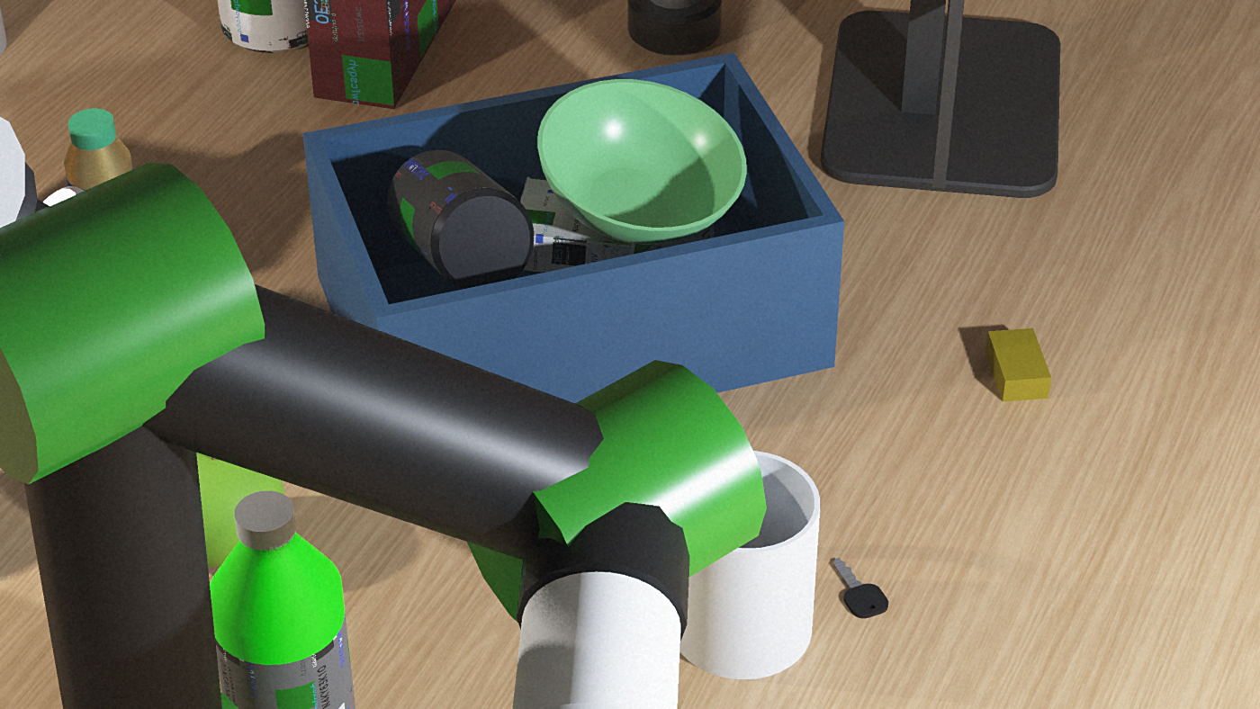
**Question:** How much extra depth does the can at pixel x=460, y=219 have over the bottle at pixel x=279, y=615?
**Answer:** about 0.25 m

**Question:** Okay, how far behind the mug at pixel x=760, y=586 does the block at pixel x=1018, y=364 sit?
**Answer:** about 0.23 m

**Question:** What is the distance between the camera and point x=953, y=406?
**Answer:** about 1.60 m

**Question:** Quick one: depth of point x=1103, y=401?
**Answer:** about 1.60 m

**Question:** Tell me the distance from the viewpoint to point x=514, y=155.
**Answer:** about 1.68 m

